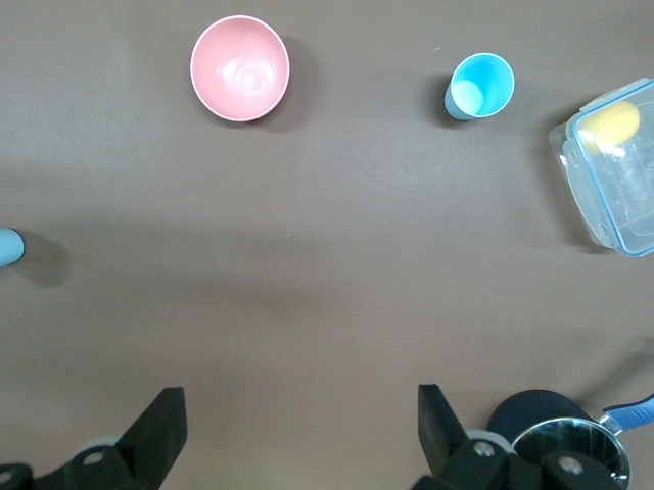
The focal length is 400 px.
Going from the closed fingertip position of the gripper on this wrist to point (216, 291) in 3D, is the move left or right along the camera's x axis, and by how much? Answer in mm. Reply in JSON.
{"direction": "left", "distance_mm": 168}

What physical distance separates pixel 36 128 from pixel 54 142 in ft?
0.11

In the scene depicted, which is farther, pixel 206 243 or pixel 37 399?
pixel 37 399

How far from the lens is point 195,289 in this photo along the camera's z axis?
627mm

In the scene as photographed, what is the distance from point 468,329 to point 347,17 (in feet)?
1.61

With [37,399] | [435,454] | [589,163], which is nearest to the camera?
[435,454]

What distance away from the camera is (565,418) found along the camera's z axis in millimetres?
544

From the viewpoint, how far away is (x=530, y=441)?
582 millimetres

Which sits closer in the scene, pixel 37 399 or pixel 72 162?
pixel 72 162

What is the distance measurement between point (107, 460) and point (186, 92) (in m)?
0.58

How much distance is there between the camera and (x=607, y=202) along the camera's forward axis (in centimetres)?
50.7

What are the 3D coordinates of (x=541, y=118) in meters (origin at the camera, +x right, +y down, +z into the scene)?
(0.300, -0.181, 0.556)

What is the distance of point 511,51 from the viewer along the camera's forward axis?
546 millimetres

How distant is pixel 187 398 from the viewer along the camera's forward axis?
65.6 centimetres

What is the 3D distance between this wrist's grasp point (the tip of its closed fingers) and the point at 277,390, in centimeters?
51.6

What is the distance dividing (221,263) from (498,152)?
44.6 centimetres

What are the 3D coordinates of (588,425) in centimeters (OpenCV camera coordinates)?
(36.3, 25.1, 55.0)

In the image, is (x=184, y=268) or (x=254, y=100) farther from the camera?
(x=184, y=268)

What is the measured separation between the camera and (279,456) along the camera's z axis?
66.2 cm

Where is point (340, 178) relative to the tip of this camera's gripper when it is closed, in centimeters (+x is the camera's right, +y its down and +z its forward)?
(2.7, -16.1, 42.3)

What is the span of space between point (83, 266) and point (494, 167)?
656 mm

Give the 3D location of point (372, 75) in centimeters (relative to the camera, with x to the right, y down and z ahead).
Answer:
(6.1, -24.5, 56.2)

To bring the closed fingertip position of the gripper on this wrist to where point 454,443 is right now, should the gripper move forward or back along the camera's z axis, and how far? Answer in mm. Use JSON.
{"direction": "back", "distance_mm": 52}

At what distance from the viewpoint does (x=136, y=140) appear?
597 millimetres

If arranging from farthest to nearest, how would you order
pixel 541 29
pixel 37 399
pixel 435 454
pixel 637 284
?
pixel 37 399
pixel 637 284
pixel 541 29
pixel 435 454

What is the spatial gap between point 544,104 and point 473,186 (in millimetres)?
147

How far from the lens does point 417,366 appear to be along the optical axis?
62.2 centimetres
